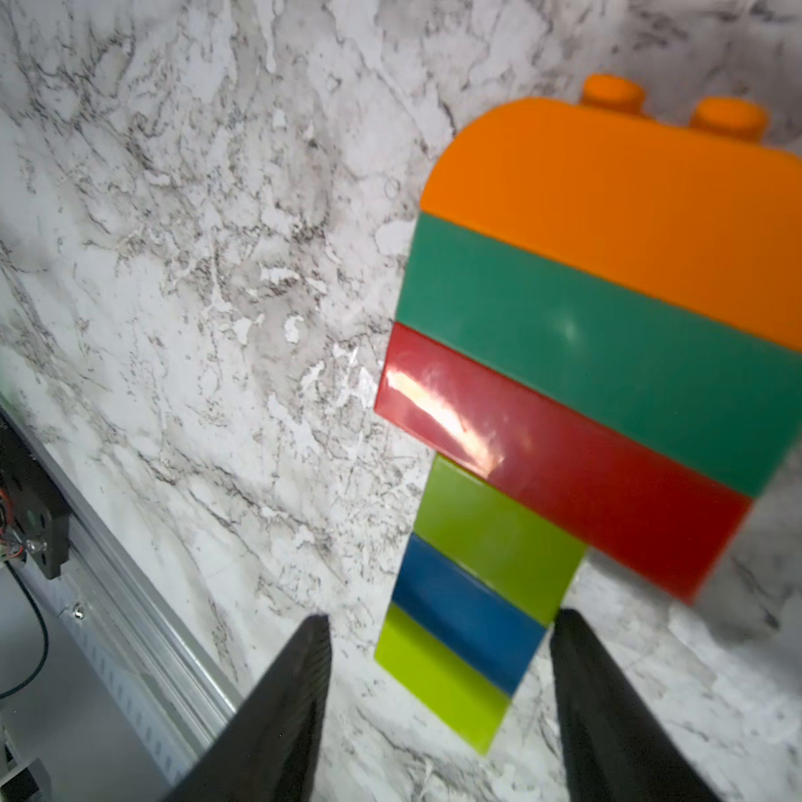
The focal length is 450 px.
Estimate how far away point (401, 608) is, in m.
0.11
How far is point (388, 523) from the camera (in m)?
0.14
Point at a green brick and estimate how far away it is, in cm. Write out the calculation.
Pixel: (508, 547)
Edges: (422, 497), (567, 586)
Apparent size = sqrt((567 - 422)^2 + (586 - 497)^2) = 170 px
Physical size ≈ 3.4 cm
Distance from the camera = focal length * physical size / apparent size = 450 * 3.4 / 170 = 9.0 cm
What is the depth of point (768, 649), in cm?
9.5
